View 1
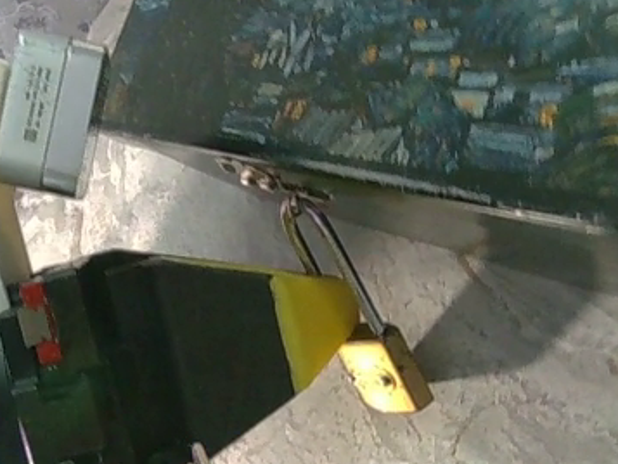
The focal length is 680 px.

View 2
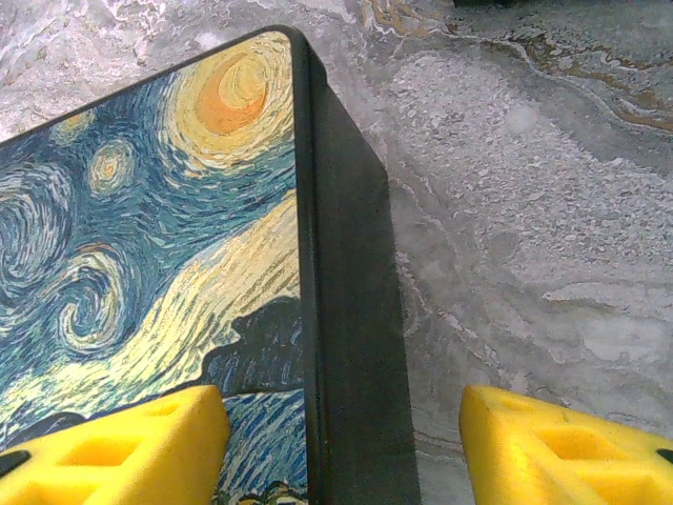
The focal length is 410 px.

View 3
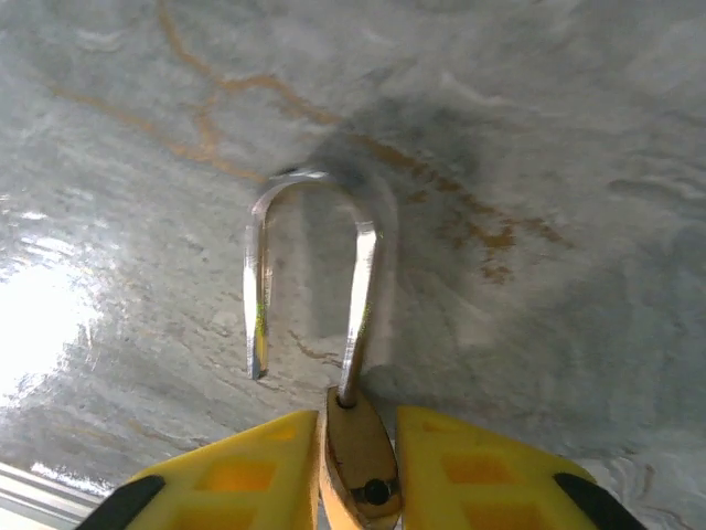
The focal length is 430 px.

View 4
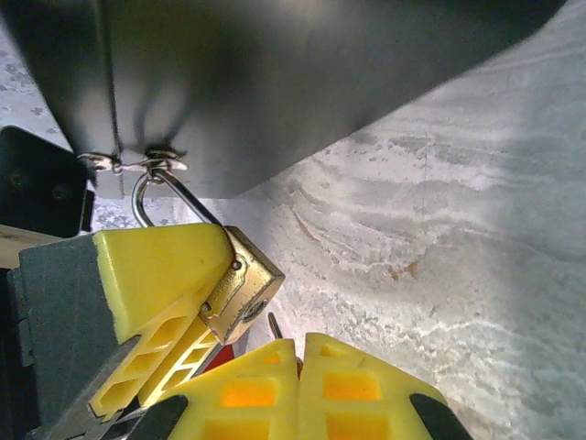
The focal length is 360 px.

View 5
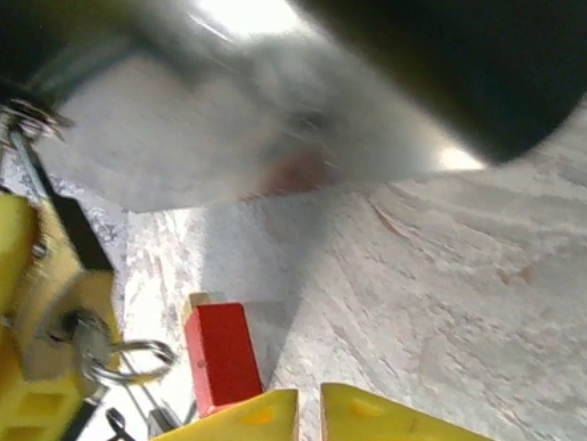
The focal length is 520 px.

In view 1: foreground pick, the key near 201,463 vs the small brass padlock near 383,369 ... The key.
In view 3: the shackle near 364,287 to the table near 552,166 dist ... 37 mm.
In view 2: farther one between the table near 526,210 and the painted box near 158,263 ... The table.
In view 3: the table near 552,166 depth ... 59 mm.
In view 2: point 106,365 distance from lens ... 104 mm.
